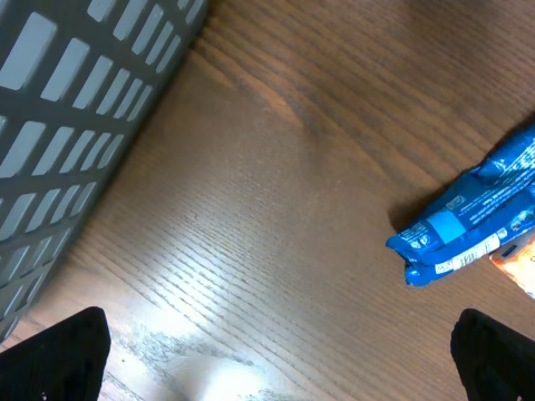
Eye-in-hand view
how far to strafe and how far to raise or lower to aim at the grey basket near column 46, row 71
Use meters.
0.085 m left, then 0.057 m up
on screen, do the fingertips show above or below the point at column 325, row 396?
above
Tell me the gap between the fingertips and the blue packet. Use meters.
0.236 m
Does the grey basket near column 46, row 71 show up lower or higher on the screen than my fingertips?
higher
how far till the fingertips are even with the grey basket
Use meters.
0.069 m
